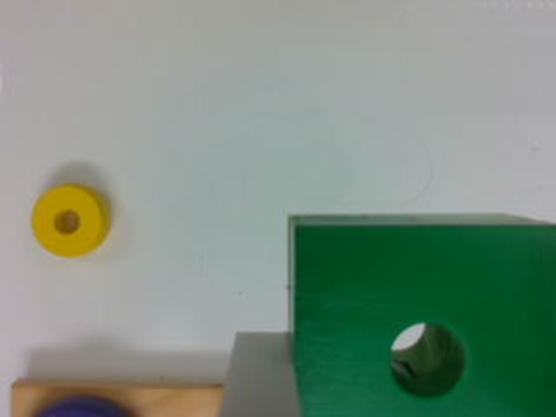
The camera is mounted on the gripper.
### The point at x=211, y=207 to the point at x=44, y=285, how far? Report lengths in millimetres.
122 millimeters.

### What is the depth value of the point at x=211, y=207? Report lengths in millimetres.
359 millimeters.

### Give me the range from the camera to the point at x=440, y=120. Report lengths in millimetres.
363 millimeters.

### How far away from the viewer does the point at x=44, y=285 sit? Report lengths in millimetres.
357 millimeters.

